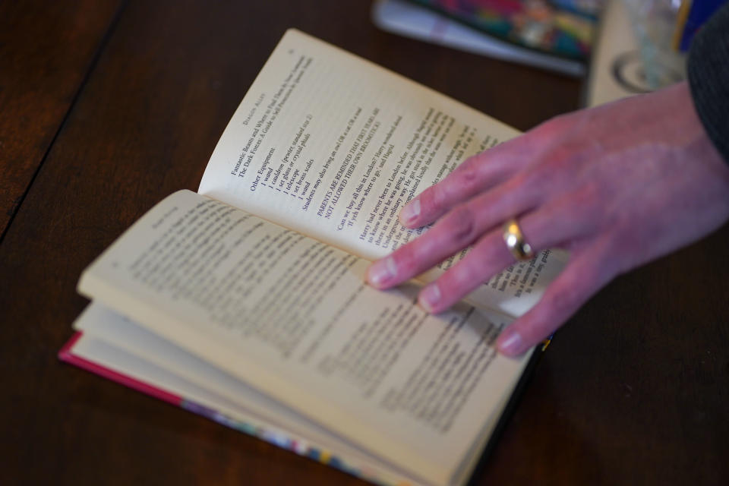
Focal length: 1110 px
Prompt: Measure longest side of the book page at x=354, y=157. Answer in centimetres.
Response: 18.5

Prompt: If I'm looking through this camera, how far away is the book page at x=354, y=157 (centimetres)?
Response: 57.0

